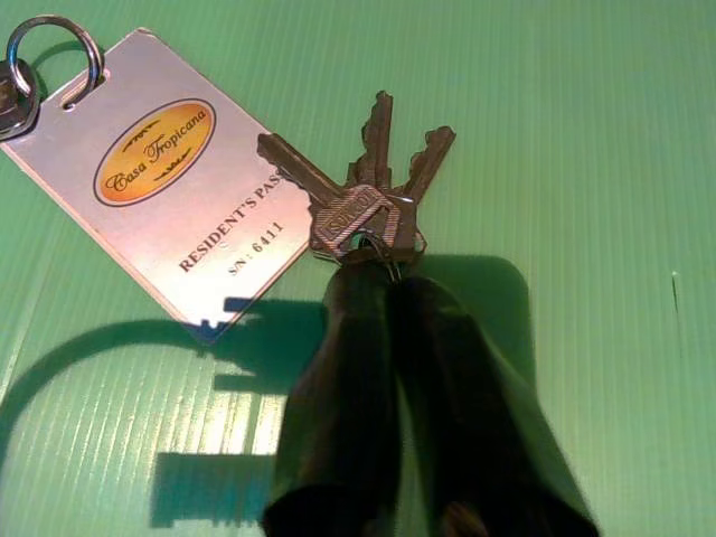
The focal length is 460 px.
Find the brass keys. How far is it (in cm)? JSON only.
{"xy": [358, 184], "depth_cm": 11.5}
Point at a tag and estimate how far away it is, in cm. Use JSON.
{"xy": [167, 179], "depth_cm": 11.6}
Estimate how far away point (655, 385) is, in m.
0.104
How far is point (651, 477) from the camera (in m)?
0.099
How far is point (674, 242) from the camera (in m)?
0.114
